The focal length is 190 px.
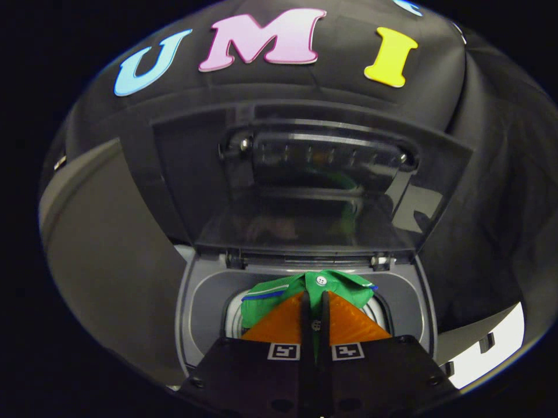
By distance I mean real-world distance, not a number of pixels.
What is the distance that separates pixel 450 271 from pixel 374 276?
603 millimetres

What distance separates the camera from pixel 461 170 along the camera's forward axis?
152mm

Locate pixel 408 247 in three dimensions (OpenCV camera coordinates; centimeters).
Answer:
(21.1, 7.2, 25.5)

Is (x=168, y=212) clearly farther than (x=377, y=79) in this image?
Yes

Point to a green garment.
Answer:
(342, 287)

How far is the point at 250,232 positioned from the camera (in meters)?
0.258

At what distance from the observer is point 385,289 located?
267mm

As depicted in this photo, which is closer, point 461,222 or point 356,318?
point 356,318

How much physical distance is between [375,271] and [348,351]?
23.8cm

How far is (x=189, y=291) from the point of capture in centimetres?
25.4

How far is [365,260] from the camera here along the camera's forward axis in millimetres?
276

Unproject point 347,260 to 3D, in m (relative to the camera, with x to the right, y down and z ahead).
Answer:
(0.107, 0.095, 0.277)

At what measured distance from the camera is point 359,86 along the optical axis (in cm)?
44.3

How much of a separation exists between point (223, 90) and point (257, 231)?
53.0 centimetres

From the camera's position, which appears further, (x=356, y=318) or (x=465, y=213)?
(x=465, y=213)

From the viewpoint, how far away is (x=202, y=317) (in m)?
0.238

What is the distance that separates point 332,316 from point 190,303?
240 mm

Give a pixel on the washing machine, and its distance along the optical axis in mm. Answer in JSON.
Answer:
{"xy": [206, 302], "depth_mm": 262}

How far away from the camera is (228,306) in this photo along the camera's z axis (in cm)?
29.9
